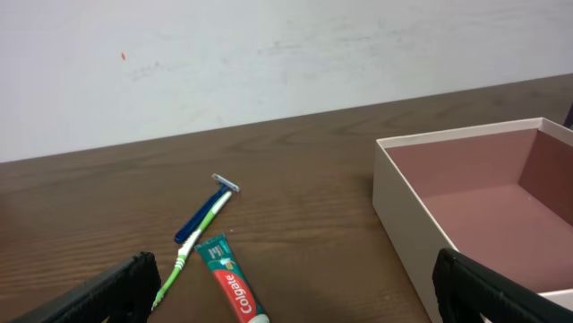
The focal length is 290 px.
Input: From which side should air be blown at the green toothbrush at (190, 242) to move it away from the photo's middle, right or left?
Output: right
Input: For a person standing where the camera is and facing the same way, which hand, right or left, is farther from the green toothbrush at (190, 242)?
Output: right
